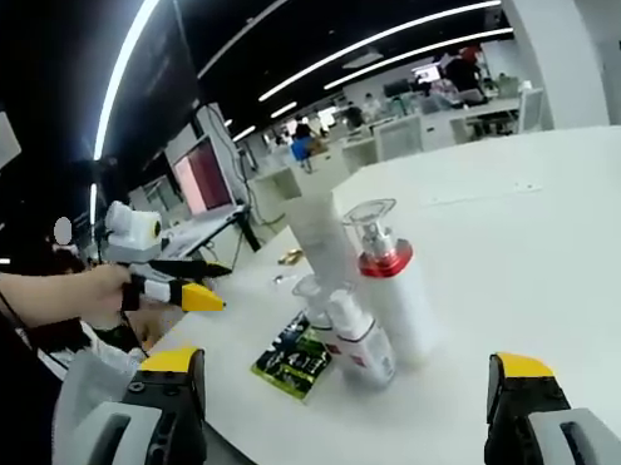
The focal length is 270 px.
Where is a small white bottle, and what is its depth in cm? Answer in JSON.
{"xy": [363, 339], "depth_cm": 19.9}
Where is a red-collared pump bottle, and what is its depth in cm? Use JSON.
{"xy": [393, 282], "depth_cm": 19.4}
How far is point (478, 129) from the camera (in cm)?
269.8
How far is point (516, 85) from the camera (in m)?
2.531
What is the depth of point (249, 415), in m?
0.240
